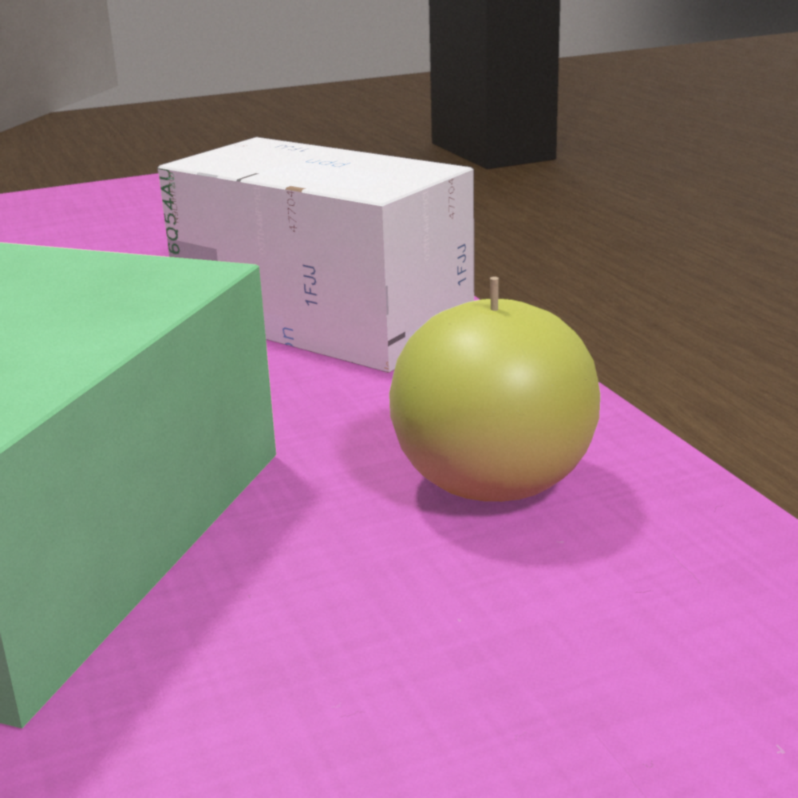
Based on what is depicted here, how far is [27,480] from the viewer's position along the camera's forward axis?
26.7 cm

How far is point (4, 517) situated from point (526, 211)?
2918mm

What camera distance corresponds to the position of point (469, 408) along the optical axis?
332 mm

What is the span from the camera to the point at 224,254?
493 millimetres

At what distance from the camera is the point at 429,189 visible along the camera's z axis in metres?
0.45

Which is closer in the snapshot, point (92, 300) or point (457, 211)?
point (92, 300)

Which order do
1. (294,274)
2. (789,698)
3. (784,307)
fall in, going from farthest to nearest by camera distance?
(784,307)
(294,274)
(789,698)

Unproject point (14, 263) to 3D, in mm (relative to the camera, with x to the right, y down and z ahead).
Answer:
(-129, -45, 378)

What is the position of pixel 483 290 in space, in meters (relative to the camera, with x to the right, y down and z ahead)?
(0.192, -0.246, 2.547)

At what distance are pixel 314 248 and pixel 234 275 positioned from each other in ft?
0.34

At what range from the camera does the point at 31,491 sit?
10.57 inches

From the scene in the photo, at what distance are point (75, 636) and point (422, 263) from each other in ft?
0.74

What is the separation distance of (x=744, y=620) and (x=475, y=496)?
8.9 centimetres

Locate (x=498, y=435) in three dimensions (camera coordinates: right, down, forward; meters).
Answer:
(0.029, 0.011, 0.332)

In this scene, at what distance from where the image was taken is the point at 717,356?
217.1 centimetres

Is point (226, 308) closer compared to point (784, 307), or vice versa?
point (226, 308)

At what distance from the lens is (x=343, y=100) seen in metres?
4.62

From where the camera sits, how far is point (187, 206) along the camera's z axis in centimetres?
49.6

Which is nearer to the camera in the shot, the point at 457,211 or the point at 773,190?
the point at 457,211

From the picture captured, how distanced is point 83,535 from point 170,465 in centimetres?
4.4

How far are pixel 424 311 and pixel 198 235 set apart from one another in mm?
109

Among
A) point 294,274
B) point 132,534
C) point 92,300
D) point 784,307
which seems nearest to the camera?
point 132,534

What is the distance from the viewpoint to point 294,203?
457 mm
